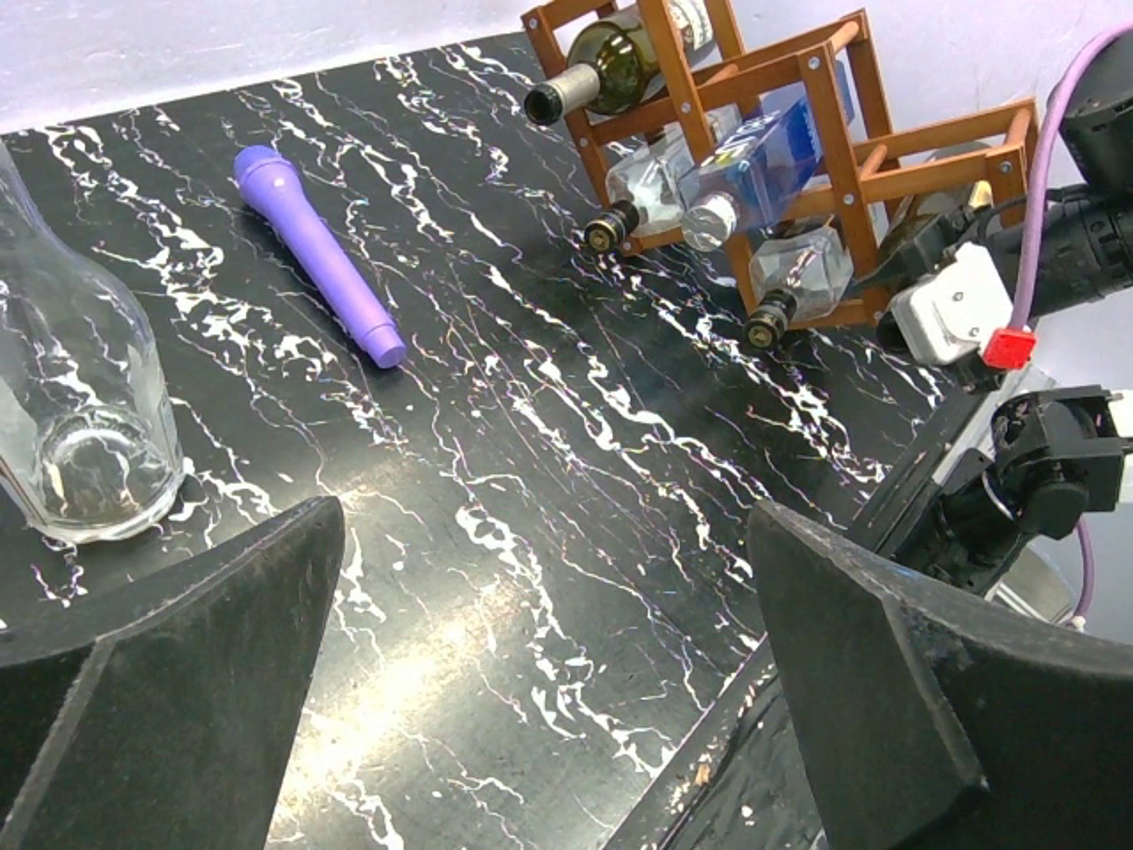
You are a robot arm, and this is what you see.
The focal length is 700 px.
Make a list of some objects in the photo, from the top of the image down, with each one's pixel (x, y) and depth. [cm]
1. green wine bottle: [613, 62]; 55.6 cm
2. wooden wine rack: [864, 174]; 55.7 cm
3. blue glass bottle: [755, 176]; 49.6 cm
4. purple microphone: [268, 181]; 55.5 cm
5. clear glass bottle: [641, 188]; 59.3 cm
6. clear glass bottle: [806, 275]; 57.3 cm
7. clear glass bottle: [91, 450]; 33.4 cm

